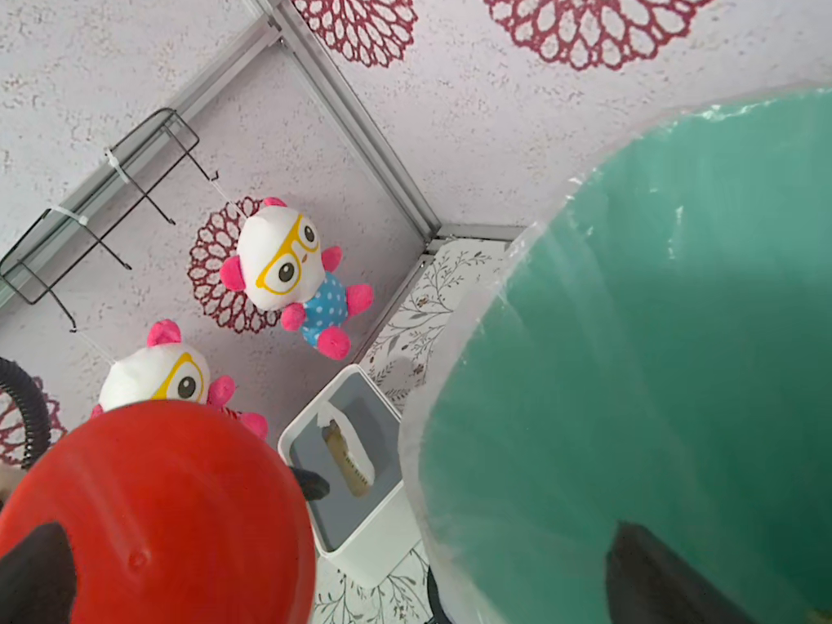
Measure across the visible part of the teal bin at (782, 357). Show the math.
Real span ≈ 24.5 cm
Edge pixels: (743, 103), (822, 610)
Span in pixels = √((822 − 743)² + (610 − 103)²) = 513 px
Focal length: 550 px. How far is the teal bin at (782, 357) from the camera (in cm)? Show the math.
Depth = focal length × real span ÷ span in pixels = 550 × 24.5 ÷ 513 = 26.3 cm
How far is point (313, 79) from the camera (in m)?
0.75
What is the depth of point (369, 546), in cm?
47.1
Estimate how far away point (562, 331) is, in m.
0.24
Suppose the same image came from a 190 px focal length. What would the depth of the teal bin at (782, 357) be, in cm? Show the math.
Depth = focal length × real span ÷ span in pixels = 190 × 24.5 ÷ 513 = 9.1 cm
